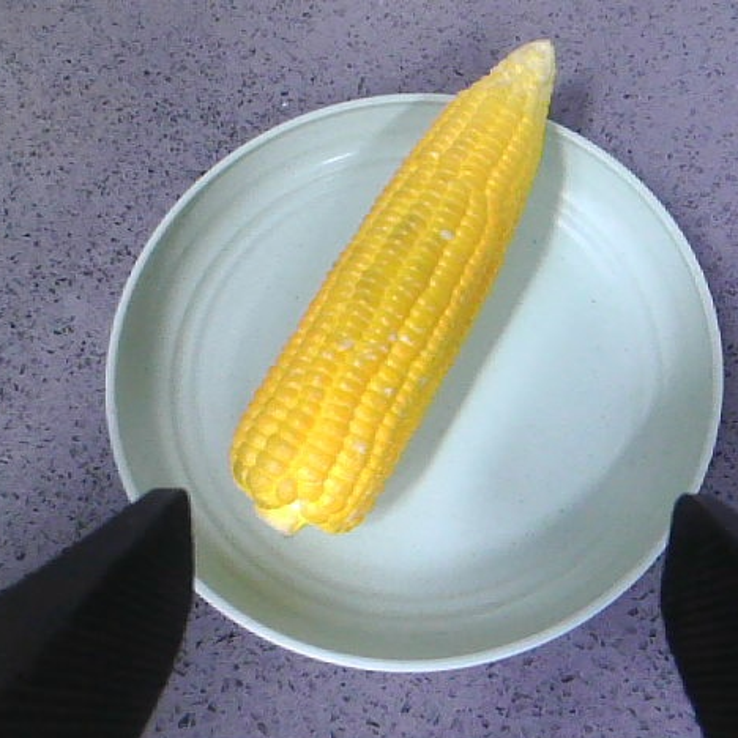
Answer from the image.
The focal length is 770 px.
remaining gripper advance to the white plate? In cm, please. Reply in plain English.
11.4 cm in the pointing direction.
How long is a straight line from the fingertips to the cob? In cm, please. Reply in plain English.
I estimate 10.0 cm.
How far laterally do the gripper fingers have to travel to be aligned with the white plate? In cm, please. Reply in plain English.
3.0 cm to the right or so.
